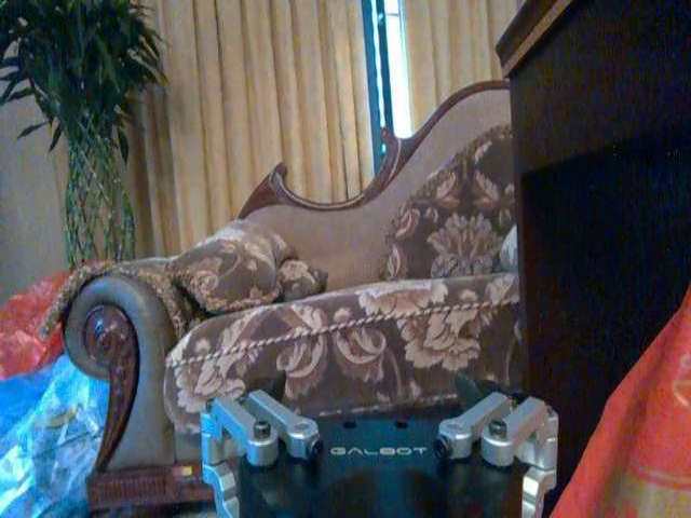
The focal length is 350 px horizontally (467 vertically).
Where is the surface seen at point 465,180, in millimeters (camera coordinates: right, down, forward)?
(511, -280, 1527)

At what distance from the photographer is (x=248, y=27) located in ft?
8.01

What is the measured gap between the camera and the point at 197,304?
3.558 ft

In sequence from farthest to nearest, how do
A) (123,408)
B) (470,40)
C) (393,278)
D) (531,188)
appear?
(470,40), (393,278), (123,408), (531,188)

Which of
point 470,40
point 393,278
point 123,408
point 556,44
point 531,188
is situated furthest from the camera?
point 470,40

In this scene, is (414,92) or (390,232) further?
(414,92)

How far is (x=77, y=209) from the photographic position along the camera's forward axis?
1.90m

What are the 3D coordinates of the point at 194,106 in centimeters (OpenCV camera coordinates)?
(-110.5, -86.1, 250.2)

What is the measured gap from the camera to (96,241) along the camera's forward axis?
200.9cm

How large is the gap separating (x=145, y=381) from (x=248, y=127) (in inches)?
70.54

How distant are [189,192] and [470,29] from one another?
2.15 meters

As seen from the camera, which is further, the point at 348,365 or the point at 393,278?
the point at 393,278

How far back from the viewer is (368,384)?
2.877ft

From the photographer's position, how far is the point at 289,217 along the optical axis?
185.4 cm

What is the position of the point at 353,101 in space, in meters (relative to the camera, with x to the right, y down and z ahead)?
(0.032, -0.849, 2.412)

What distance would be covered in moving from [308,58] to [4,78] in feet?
5.29

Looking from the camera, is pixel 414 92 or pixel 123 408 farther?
pixel 414 92

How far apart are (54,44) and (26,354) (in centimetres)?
112.8

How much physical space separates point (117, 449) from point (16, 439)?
11.78 inches

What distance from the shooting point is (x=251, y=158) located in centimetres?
251.7

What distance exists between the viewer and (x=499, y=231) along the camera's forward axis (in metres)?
1.45

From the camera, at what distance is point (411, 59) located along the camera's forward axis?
92.71 inches

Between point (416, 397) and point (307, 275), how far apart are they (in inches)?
31.48
